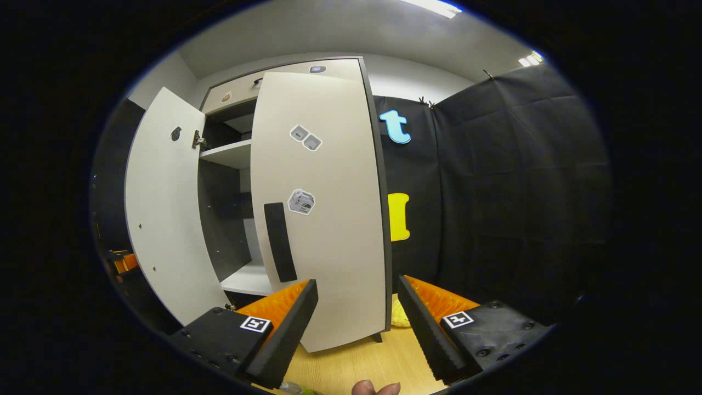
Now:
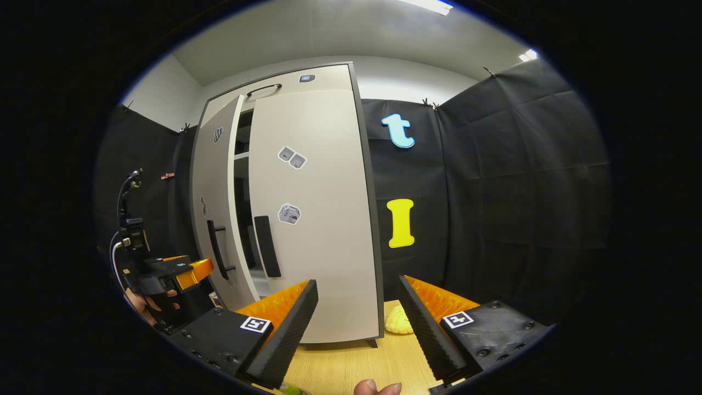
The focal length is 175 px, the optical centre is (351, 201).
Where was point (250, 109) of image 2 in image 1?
[253, 97]
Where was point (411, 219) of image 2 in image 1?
[407, 213]
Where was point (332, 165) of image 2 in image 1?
[344, 154]
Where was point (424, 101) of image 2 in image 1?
[421, 99]
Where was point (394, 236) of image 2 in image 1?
[390, 230]
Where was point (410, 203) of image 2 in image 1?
[406, 197]
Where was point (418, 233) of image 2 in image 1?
[413, 228]
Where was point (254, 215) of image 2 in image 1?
[261, 204]
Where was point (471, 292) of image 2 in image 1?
[465, 288]
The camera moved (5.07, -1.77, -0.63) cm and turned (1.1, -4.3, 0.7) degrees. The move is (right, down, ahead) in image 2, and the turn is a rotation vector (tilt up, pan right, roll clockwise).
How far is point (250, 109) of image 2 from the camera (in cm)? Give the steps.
Same point in image 1: (253, 97)
Lens distortion: too large to triangulate
Depth by eye ~ 38.1 cm
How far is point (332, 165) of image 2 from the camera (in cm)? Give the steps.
Same point in image 1: (344, 154)
Lens distortion: too large to triangulate
Depth by eye ~ 35.8 cm
